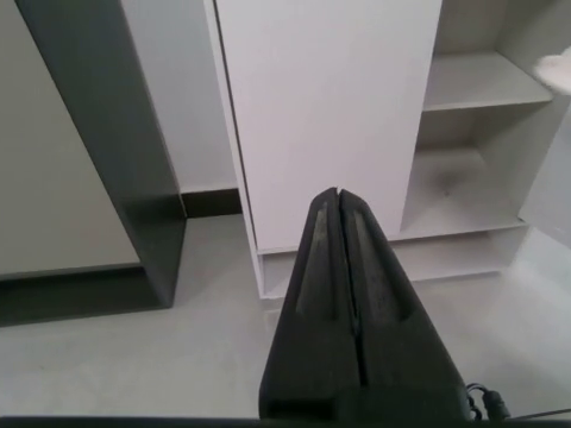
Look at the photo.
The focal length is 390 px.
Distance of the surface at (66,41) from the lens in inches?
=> The distance between the lens and the surface at (66,41) is 14.3in.
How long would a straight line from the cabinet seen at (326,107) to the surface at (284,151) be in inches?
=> From the cabinet seen at (326,107) to the surface at (284,151) it is 2.5in.
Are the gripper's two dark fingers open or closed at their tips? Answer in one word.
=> Closed
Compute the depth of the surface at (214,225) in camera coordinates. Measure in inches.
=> Looking through the camera, the surface at (214,225) is about 27.8in away.
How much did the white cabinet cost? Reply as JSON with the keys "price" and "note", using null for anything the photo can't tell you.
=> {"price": null, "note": "The photo doesn't show what the cabinet cost."}
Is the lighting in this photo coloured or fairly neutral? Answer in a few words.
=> Fairly neutral indoor light
